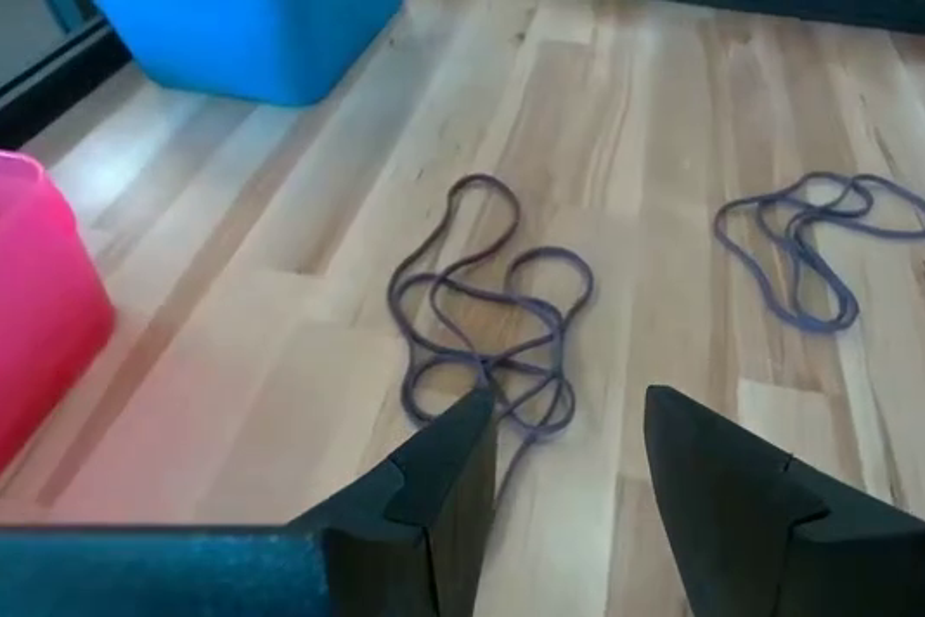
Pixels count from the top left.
Is the pink basket @ (40,305) farther from the camera or closer to it than the blue basket @ (267,51)? Answer: closer
Which sideways direction should the gripper take to line up with the blue basket @ (267,51)? Answer: left
With the pink basket @ (40,305) as the fixed target, is the blue basket @ (267,51) moved down or up in the image? Answer: down
